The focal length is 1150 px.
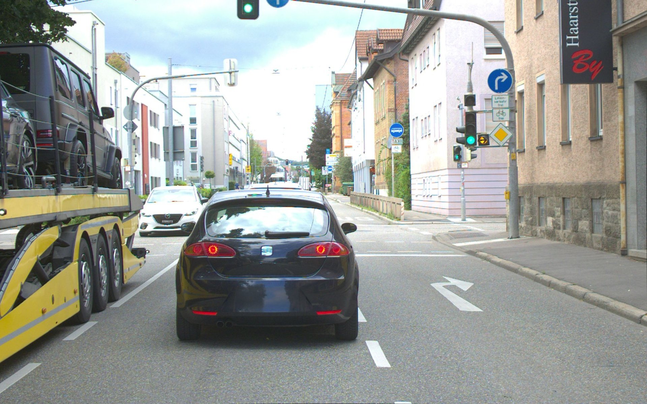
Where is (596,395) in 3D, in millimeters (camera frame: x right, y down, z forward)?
(2019, 1440, 8468)

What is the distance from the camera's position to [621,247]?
20671 millimetres

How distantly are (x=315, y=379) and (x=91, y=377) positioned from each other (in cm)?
183

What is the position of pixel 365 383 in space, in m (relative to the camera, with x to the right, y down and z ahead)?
(0.34, 1.41, 8.85)

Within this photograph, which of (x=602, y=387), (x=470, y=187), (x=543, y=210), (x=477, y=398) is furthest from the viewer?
(x=470, y=187)

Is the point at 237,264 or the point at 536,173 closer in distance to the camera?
the point at 237,264

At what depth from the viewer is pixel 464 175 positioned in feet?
140

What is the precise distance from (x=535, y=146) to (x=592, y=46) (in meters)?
8.36

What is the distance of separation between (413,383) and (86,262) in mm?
5153

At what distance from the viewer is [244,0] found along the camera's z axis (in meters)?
26.9

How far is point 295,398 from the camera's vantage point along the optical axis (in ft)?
27.0

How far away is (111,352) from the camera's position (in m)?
10.5

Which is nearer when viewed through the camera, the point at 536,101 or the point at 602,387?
the point at 602,387

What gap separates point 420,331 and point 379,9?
1655 centimetres

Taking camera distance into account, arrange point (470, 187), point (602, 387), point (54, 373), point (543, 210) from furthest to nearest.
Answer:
point (470, 187) > point (543, 210) > point (54, 373) > point (602, 387)

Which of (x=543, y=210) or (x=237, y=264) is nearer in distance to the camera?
(x=237, y=264)

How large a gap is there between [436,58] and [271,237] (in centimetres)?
3885

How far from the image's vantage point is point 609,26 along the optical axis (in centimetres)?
1994

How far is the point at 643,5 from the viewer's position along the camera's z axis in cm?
1917

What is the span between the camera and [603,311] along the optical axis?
45.4ft

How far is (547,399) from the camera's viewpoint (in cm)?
834

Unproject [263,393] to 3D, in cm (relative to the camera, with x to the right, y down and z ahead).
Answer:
(-42, 142, 843)

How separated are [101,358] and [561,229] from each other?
16.9m
